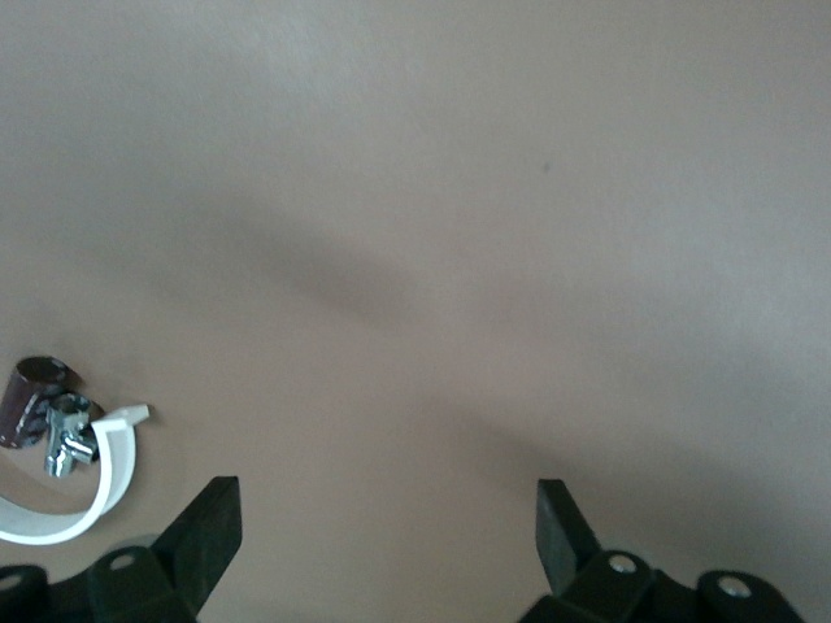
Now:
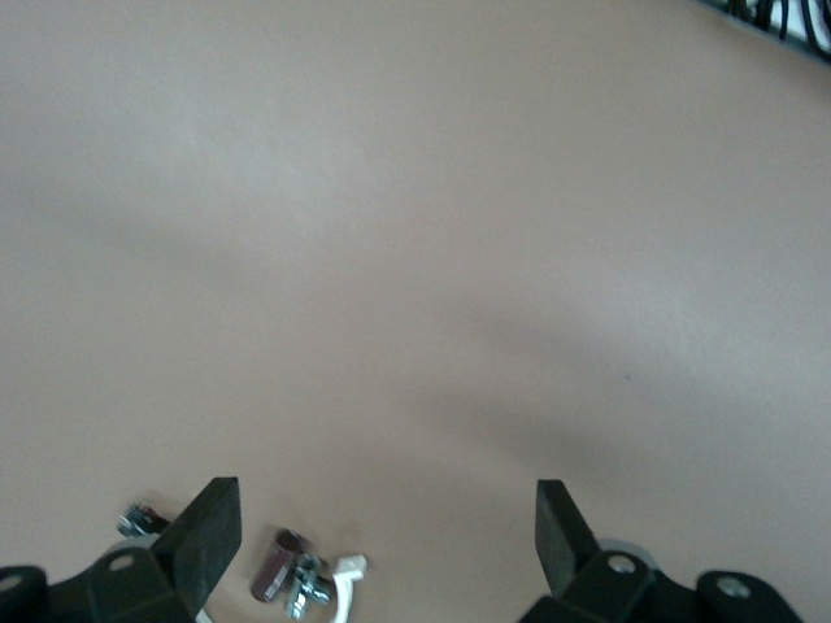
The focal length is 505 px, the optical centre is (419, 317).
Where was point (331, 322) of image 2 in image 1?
[89, 44]
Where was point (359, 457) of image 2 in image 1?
[137, 263]
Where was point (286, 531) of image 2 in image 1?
[46, 359]
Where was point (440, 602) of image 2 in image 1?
[253, 487]
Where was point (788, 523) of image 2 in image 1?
[787, 445]
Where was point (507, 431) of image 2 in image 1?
[346, 243]
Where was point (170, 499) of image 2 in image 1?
out of view
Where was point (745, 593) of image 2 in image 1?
on the gripper
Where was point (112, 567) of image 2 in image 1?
on the gripper
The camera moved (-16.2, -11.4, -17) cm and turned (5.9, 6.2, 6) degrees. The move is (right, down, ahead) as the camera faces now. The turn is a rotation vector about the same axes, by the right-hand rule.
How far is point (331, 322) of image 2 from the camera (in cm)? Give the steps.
Match in image 1: (89, 44)
Lens distortion: small
Without the rotation = (89, 44) rotated by (-5.9, -6.2, -6) degrees = (-3, 128)
Shift in x = -3 - 331 = -334 px
Pixels from centre = -3 - 419 = -422 px
Depth = (focal length × move right - pixels from centre × move ahead) / shift = (505 × (-16.2) - (-422) × (-17)) / (-334) = (-8181 - 7174) / (-334) = -15355 / (-334) = 46.0 cm
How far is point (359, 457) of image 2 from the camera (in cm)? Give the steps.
Match in image 1: (137, 263)
Lens distortion: small
Without the rotation = (137, 263) rotated by (-5.9, -6.2, -6) degrees = (60, 348)
Shift in x = 60 - 359 = -299 px
Pixels from centre = 60 - 419 = -359 px
Depth = (focal length × move right - pixels from centre × move ahead) / shift = (505 × (-16.2) - (-359) × (-17)) / (-299) = (-8181 - 6103) / (-299) = -14284 / (-299) = 47.8 cm
